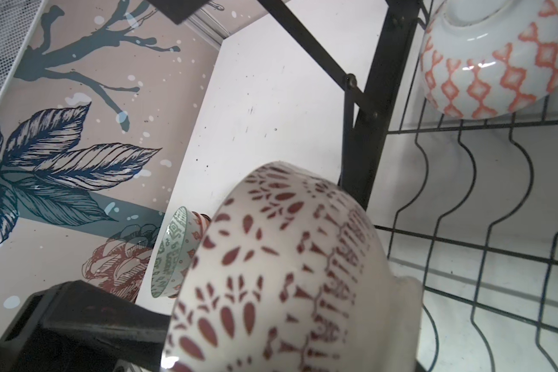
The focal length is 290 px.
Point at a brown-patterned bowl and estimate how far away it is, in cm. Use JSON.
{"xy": [295, 331], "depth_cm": 7.3}
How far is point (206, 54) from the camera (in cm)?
77.3
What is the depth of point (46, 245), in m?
0.59
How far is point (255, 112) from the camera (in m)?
0.53
